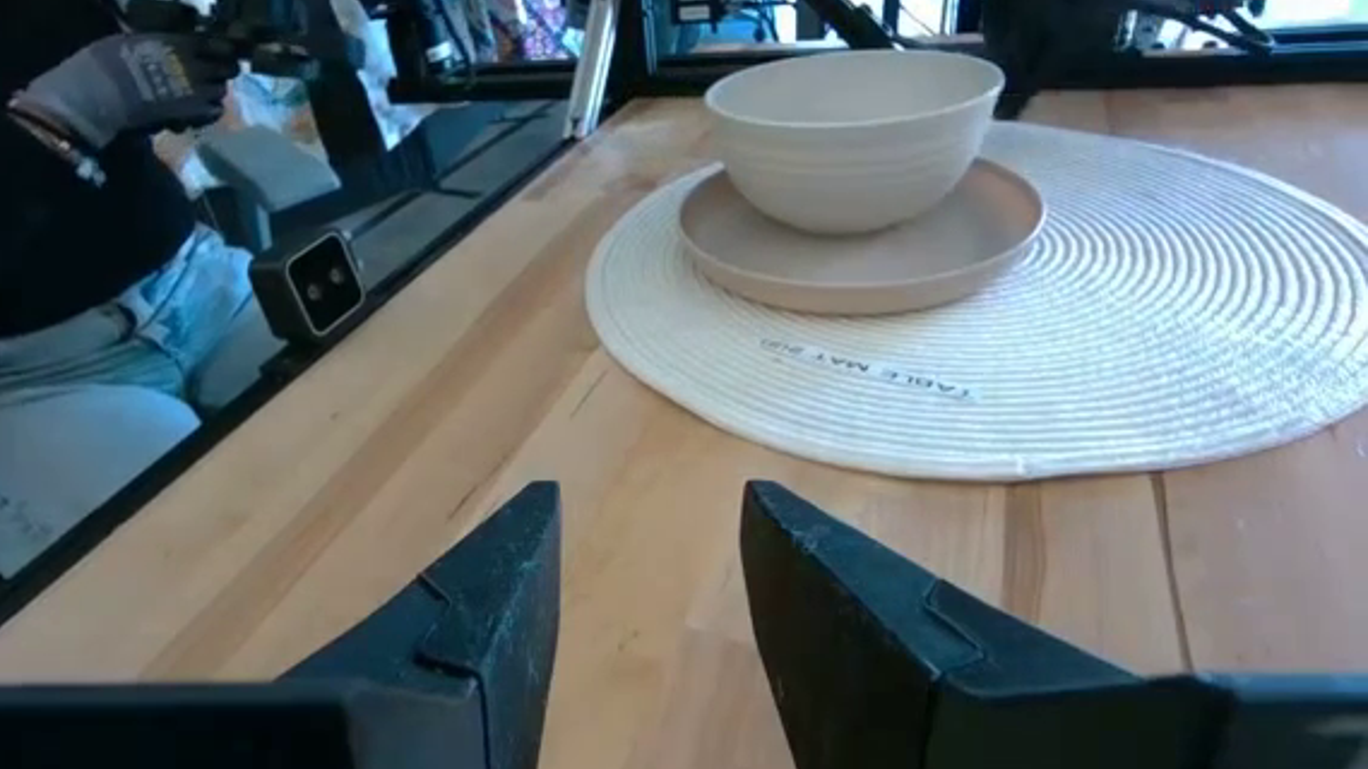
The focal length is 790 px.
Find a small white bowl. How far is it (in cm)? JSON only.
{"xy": [847, 128], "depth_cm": 34.6}
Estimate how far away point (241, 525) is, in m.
0.302
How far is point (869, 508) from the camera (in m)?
0.265
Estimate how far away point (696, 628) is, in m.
0.235
